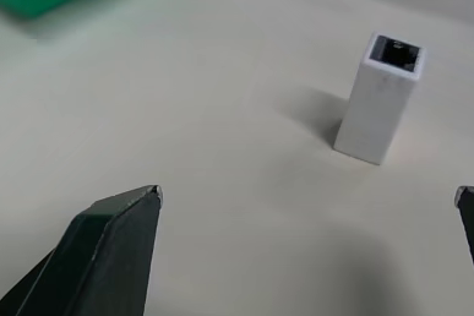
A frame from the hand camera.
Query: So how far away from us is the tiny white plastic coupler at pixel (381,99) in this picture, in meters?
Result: That's 0.139m.
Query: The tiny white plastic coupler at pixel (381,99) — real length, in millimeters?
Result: My estimate is 37mm.
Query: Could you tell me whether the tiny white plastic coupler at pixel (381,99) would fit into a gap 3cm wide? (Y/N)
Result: Y
